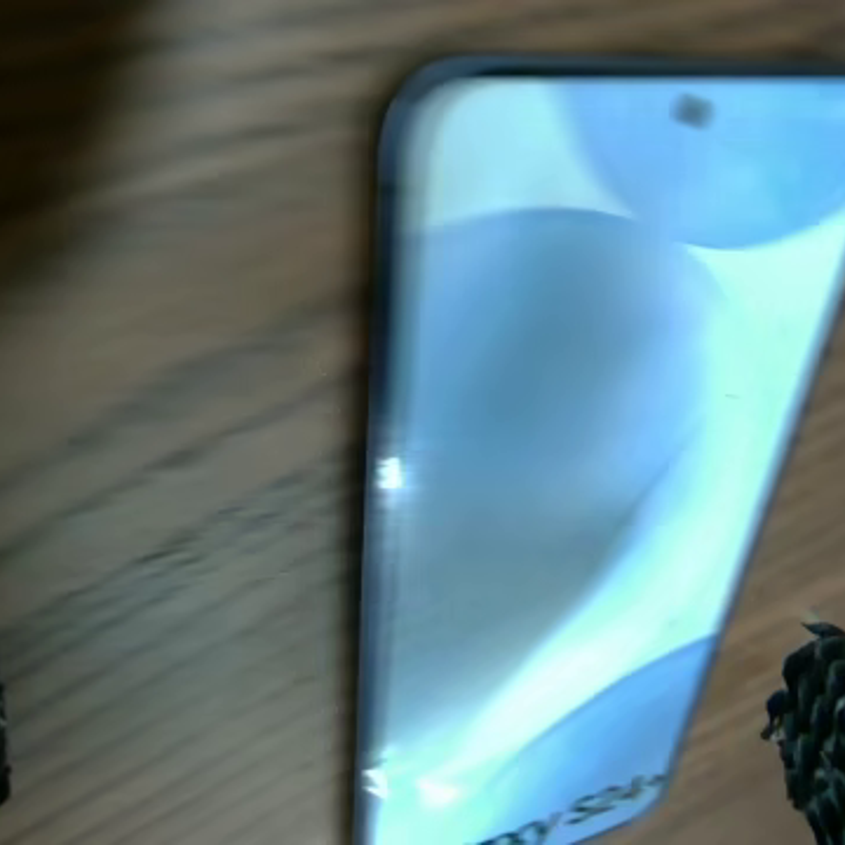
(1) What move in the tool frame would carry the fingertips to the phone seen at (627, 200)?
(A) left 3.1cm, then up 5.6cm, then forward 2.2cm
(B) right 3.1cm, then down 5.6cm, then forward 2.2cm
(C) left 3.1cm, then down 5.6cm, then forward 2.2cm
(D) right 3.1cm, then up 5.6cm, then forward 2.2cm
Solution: (D)
